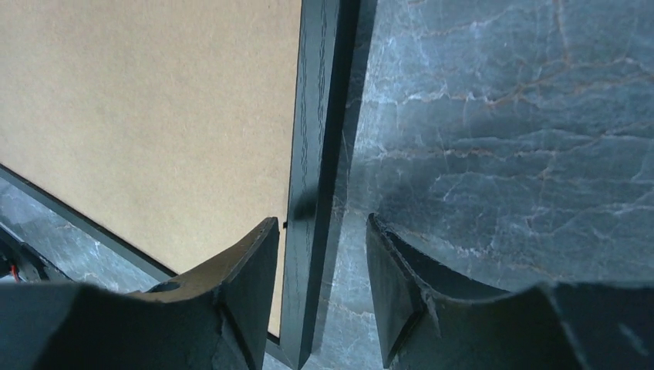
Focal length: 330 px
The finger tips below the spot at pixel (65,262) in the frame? no
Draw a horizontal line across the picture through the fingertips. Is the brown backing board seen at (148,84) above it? yes
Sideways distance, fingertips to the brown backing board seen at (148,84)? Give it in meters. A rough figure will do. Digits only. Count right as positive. -0.09
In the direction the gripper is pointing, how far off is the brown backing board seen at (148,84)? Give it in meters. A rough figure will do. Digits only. 0.07
